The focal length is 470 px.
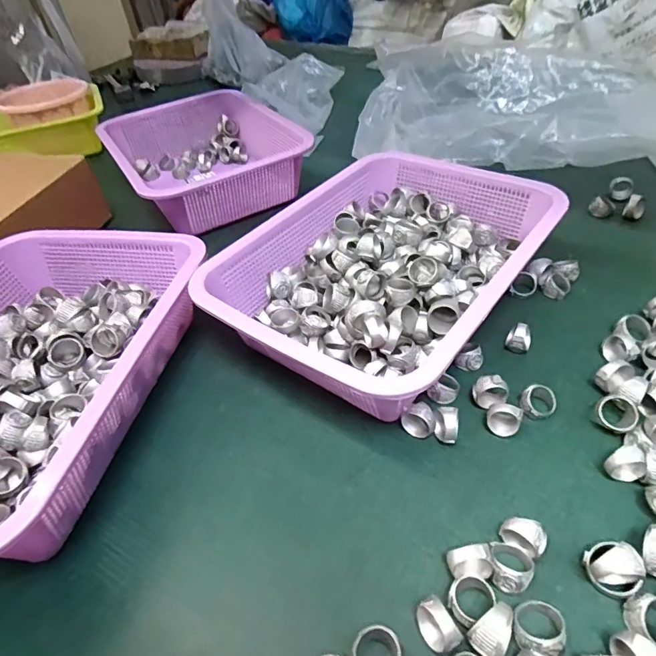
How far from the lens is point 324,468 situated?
0.338 meters

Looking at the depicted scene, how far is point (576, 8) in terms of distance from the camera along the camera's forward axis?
124.5 cm

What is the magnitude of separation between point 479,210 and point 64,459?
1.398 feet

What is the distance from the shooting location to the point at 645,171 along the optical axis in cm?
58.5

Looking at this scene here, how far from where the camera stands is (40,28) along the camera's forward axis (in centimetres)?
91.8

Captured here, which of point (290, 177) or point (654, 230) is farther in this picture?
point (290, 177)

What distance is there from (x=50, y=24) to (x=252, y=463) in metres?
1.058

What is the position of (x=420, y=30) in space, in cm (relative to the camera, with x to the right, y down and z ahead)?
(30.2, -97.3, 154.5)

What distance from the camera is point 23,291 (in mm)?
464

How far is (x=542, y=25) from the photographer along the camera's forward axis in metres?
1.306

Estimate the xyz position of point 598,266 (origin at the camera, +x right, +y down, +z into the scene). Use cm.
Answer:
(27.6, -6.3, 48.1)

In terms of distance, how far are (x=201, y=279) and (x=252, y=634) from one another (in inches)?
10.09

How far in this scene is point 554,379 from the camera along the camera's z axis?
381 millimetres

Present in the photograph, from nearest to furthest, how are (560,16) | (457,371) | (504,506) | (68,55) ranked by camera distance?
(504,506) < (457,371) < (68,55) < (560,16)

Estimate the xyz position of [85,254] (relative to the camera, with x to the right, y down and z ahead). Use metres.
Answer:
(-0.235, -0.071, 0.456)

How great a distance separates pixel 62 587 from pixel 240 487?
120 millimetres

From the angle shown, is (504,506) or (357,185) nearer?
(504,506)

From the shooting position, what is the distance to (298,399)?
0.387 meters

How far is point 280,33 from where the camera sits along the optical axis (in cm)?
171.9

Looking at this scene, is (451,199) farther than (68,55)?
No

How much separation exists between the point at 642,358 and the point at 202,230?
1.572ft

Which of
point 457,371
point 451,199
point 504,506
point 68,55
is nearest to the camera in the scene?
point 504,506

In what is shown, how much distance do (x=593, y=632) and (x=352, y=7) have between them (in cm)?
196.4
